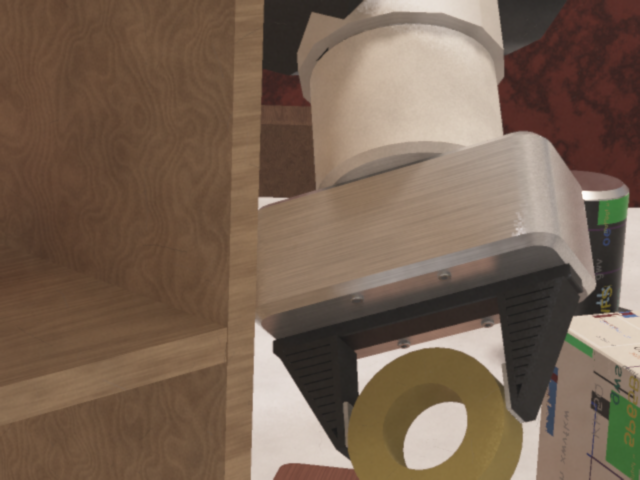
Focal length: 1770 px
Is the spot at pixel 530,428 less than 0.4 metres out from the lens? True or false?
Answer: False
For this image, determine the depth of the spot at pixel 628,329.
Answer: Roughly 0.784 metres from the viewpoint.
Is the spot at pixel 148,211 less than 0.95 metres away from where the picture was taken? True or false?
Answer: True
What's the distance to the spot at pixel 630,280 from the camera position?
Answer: Close to 1.360 metres.
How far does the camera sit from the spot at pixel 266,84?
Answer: 3.639 metres, roughly.
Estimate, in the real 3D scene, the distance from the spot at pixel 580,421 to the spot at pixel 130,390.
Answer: roughly 0.239 metres
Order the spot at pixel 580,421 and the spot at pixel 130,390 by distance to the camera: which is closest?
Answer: The spot at pixel 130,390 is nearer the lens.
